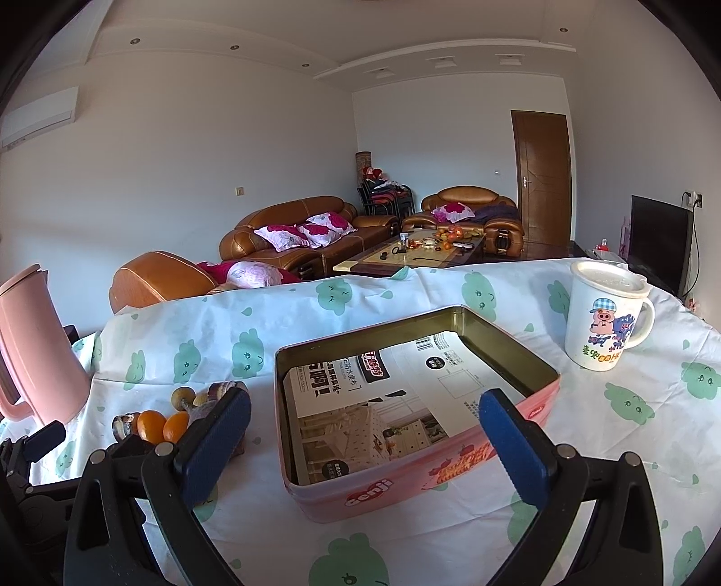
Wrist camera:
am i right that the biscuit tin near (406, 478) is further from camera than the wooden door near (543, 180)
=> no
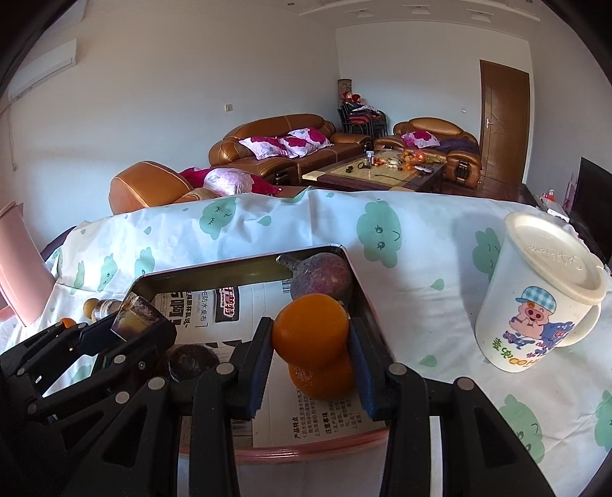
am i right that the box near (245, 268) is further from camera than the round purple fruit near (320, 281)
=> yes
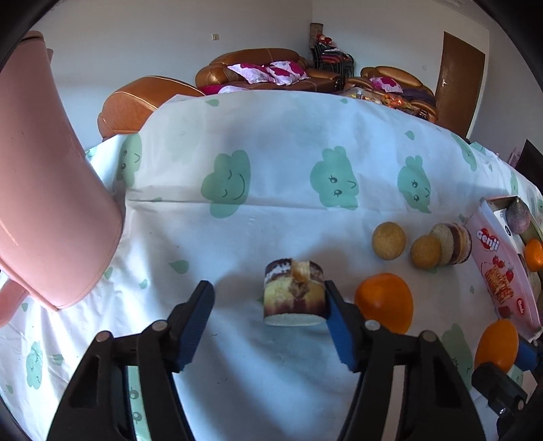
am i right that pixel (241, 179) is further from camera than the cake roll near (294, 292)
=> yes
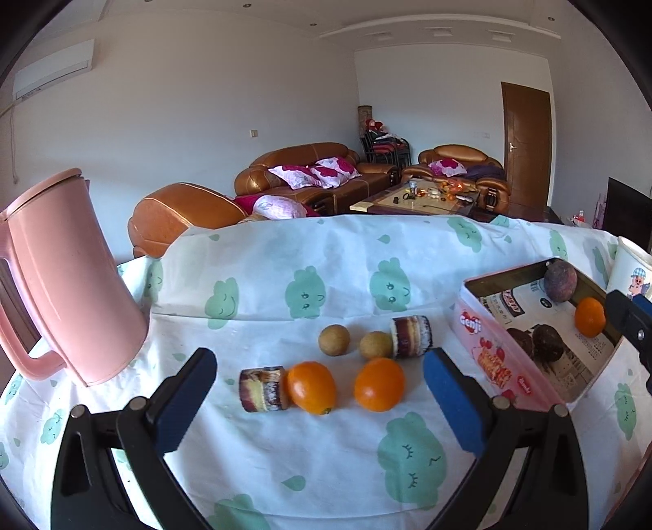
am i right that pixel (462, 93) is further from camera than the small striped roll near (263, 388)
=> yes
